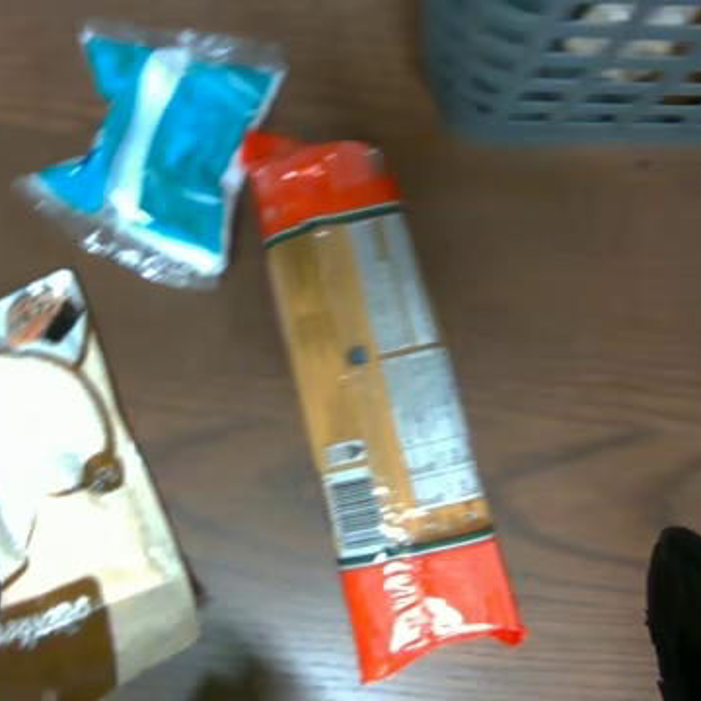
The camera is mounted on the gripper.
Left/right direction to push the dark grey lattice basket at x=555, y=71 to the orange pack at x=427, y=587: left.
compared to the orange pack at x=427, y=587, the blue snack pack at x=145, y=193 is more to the left in this shot.
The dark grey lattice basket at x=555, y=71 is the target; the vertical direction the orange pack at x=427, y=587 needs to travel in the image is up.
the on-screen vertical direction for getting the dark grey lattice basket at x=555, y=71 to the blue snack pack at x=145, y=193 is down
